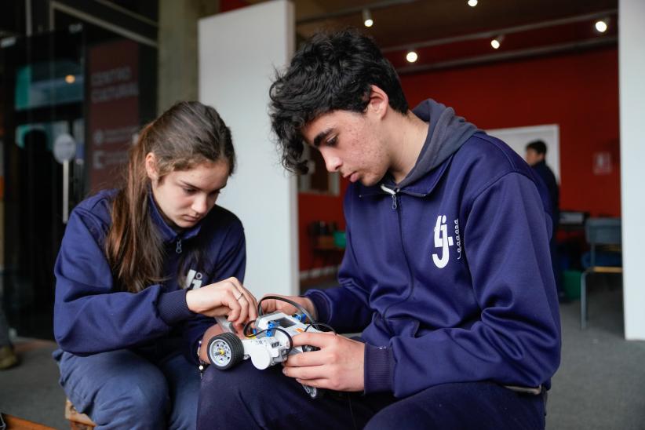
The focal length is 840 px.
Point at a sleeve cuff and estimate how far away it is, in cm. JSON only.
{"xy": [378, 369], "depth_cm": 127.1}
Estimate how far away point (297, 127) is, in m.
1.451
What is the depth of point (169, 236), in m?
1.649
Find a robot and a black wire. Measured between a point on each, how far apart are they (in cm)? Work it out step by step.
Robot: pixel (261, 344), depth ≈ 130.7 cm
Black wire: pixel (286, 301), depth ≈ 150.2 cm
Offset in the image plane ≈ 5.5 cm
Depth offset = 150.2 - 130.7 = 19.5 cm
Distance = √(offset in the image plane² + depth offset²) = √(5.5² + 19.5²) = 20.3 cm
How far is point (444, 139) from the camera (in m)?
1.379
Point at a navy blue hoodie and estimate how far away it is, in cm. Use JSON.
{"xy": [450, 267], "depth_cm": 134.5}
